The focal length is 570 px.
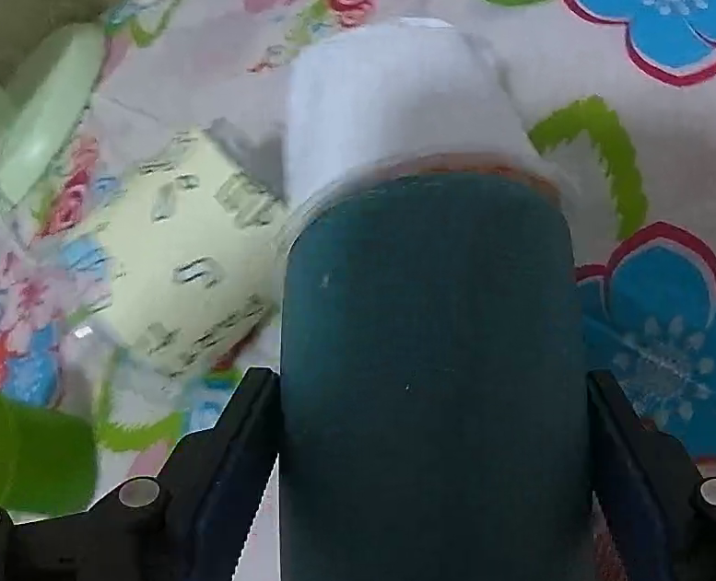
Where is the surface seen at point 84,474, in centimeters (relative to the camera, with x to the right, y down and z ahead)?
(-12.0, 8.1, 21.8)

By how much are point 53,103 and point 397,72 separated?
12.57 inches

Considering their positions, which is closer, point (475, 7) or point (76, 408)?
point (475, 7)

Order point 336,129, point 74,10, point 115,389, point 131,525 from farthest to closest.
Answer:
point 74,10 → point 115,389 → point 336,129 → point 131,525

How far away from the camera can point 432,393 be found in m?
0.09

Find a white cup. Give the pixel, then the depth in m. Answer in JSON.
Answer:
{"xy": [396, 103], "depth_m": 0.118}

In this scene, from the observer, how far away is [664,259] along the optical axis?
0.462ft

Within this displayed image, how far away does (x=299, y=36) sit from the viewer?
25.2 centimetres

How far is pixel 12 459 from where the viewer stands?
0.626 ft

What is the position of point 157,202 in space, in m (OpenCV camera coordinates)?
(-0.057, -0.024, 0.152)

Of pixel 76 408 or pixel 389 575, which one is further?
pixel 76 408

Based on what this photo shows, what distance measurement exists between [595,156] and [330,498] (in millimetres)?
129

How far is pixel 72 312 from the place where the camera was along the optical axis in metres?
0.27

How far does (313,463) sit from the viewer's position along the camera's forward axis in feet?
0.31

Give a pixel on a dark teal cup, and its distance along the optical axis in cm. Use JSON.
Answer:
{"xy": [434, 417], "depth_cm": 8.6}

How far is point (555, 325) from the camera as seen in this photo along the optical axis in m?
0.10

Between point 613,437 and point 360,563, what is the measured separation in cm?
4.7

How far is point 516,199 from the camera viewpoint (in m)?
0.10

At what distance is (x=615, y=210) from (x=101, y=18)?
42.5cm
